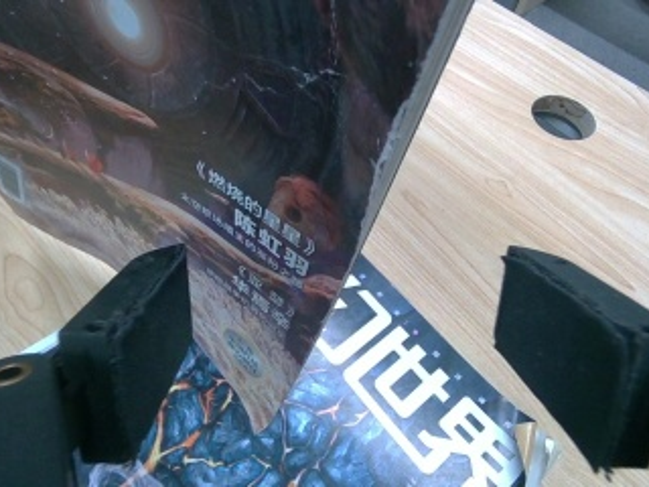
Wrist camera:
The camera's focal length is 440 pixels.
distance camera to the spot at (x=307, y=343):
133 mm
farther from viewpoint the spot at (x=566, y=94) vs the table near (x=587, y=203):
the spot at (x=566, y=94)
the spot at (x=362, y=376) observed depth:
211 mm
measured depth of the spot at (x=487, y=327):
257 mm
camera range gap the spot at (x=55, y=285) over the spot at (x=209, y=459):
60 mm
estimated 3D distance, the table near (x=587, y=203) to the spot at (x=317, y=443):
247 mm
